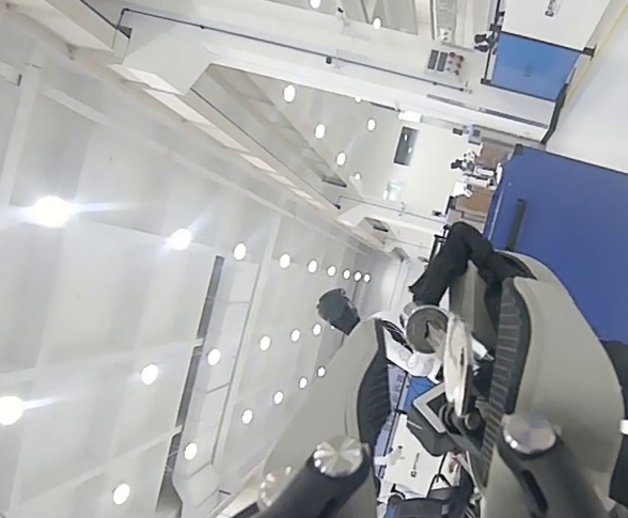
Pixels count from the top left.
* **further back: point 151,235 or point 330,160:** point 330,160
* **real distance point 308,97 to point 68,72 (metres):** 2.54
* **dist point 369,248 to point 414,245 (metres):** 0.65
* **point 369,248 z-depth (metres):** 6.17
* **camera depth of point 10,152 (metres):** 3.40
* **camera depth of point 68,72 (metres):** 3.68
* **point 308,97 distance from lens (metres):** 5.65
